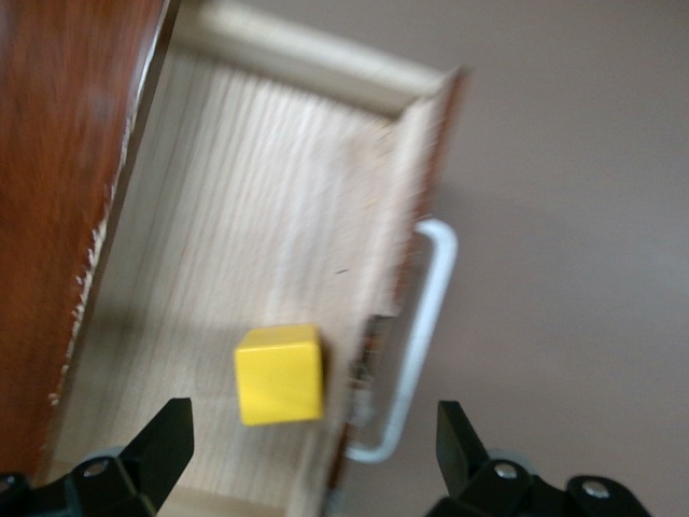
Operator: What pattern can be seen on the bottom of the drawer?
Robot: It has a pale wood-grain pattern of thin streaks.
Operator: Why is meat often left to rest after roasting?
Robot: Resting helps the meat keep more of its juices when it is cut.
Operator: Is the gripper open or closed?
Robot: The gripper is open, with its two black fingers spread apart.
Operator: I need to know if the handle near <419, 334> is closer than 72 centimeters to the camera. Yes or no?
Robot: Yes.
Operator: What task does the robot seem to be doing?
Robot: Possibly moving a block into or out of a drawer
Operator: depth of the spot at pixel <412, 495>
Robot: From where the picture was taken, the spot at pixel <412, 495> is about 42.8 centimeters away.
